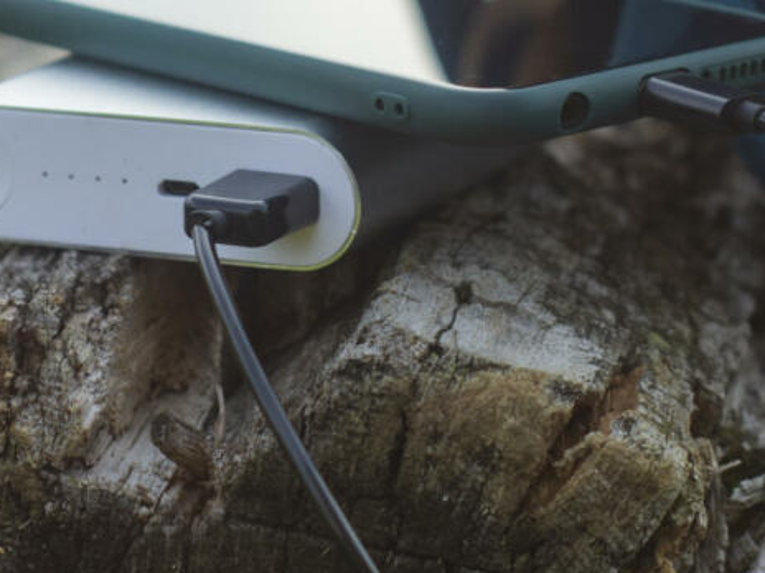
> Distance of the white power bank from the lens in cm?
35.9
> Distance of the green phone case from the lens in cm?
34.9
> Distance of the smartphone from the lens in cm?
37.8
